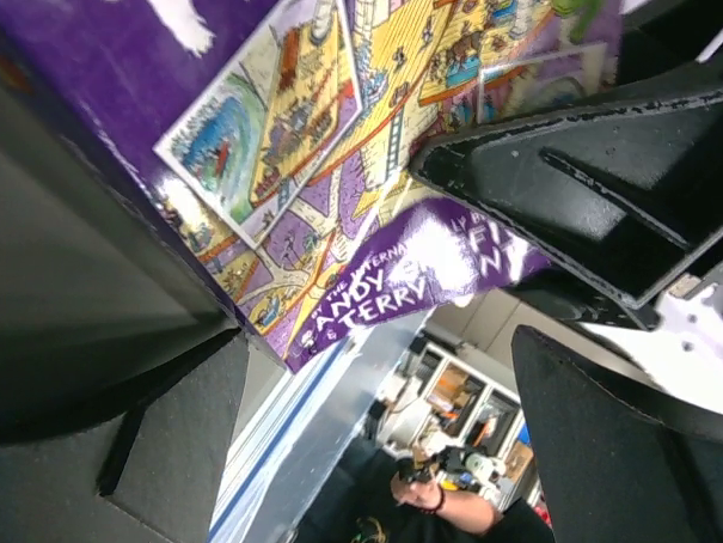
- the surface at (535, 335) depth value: 0.127 m
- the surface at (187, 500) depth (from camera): 0.104 m
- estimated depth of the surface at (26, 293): 0.076 m
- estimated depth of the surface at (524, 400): 0.133 m
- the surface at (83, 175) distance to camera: 0.076 m
